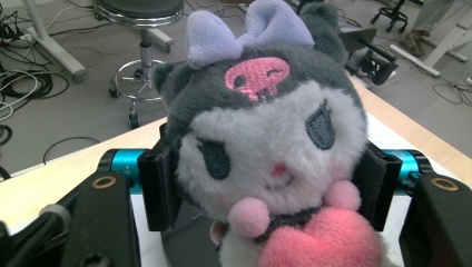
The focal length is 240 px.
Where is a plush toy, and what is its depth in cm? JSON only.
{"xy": [266, 129], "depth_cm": 6.9}
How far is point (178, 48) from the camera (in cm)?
166.2
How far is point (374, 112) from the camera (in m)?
0.511
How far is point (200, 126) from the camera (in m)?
0.075
